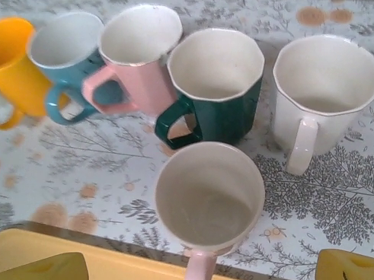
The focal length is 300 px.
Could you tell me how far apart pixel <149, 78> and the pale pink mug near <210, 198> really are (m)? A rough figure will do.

0.13

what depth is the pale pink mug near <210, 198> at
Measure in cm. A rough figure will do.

30

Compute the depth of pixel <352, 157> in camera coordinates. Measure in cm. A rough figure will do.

31

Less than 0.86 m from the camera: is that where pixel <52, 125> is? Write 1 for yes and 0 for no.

1

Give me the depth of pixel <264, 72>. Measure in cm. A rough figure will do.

39

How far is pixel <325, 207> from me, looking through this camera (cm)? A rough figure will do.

29

